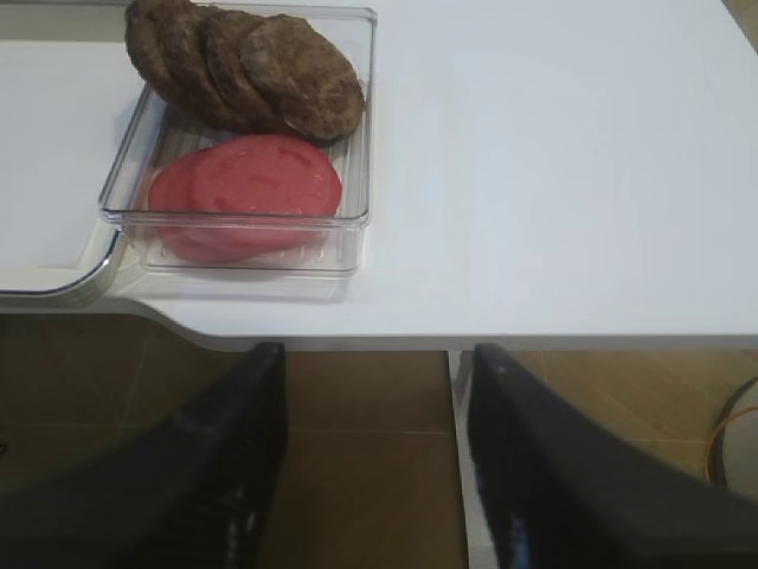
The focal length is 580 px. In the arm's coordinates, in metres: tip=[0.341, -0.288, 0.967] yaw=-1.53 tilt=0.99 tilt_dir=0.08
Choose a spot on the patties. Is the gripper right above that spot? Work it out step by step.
Patties: at (248, 65)
Going straight down, the gripper lands at: (395, 534)
Error right in the picture ≈ -0.080 m
Error up in the picture ≈ 0.237 m
Picture right, in the arm's axes = (cos(yaw), sin(yaw)) = (cos(-1.53), sin(-1.53)) = (0.041, -0.999)
Picture up, in the arm's axes = (-sin(yaw), cos(yaw)) = (0.999, 0.041)
Move = error right × picture right + error up × picture up = -0.080 × (0.041, -0.999) + 0.237 × (0.999, 0.041) = (0.233, 0.090) m
Target = tip + move = (0.341, -0.288) + (0.233, 0.090) = (0.574, -0.198) m
Length of the move = √(0.233² + 0.090²) = 0.250 m
Lined up (within 0.02 m)? 0.250 ≥ 0.02, so no
